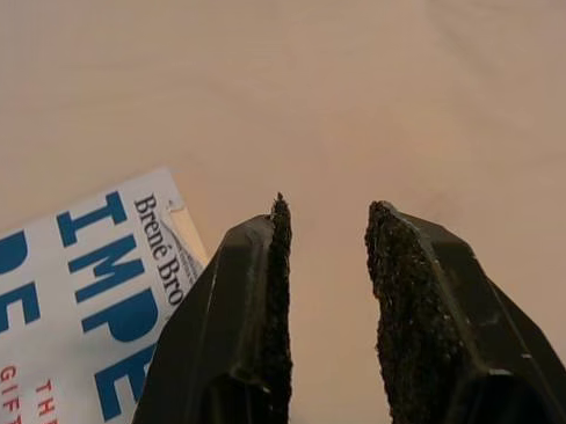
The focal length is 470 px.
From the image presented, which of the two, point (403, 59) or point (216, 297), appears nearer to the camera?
point (216, 297)

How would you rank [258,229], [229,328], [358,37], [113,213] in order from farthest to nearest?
[358,37], [113,213], [258,229], [229,328]

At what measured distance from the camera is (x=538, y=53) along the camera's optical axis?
0.332 meters

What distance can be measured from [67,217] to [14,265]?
3.8 cm

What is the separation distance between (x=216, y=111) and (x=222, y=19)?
83 millimetres

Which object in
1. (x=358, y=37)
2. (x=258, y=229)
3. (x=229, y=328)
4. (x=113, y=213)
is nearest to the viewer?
(x=229, y=328)

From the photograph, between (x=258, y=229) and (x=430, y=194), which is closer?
(x=258, y=229)

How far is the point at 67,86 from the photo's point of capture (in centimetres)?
31.6

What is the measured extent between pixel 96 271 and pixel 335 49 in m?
0.220

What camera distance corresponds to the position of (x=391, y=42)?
1.096 feet

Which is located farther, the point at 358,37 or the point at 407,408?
the point at 358,37

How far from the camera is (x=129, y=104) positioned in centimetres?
31.0

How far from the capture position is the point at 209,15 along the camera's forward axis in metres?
0.341

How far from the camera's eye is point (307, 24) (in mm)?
339

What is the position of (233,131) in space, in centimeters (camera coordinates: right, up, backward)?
(-3.2, 5.3, -30.3)

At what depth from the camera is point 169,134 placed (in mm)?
301

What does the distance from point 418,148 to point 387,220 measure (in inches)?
8.73

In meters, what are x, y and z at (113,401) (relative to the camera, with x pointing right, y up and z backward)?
(-0.081, -0.090, -0.224)

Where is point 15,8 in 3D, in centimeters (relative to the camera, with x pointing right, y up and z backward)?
(-20.4, 15.5, -34.4)

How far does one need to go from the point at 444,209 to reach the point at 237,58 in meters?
0.176

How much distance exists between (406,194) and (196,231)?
0.425 feet

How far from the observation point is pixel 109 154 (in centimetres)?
29.5

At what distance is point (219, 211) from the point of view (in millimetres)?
280
